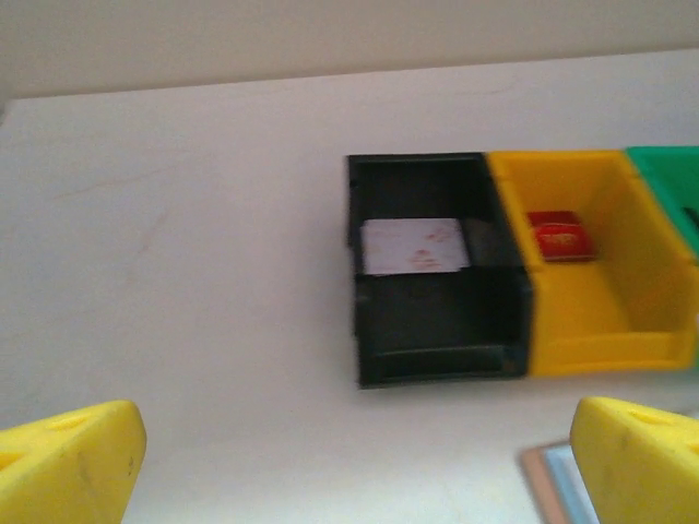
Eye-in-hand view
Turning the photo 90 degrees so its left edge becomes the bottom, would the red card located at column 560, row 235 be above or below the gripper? above
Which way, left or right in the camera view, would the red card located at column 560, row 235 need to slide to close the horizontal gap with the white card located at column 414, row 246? left
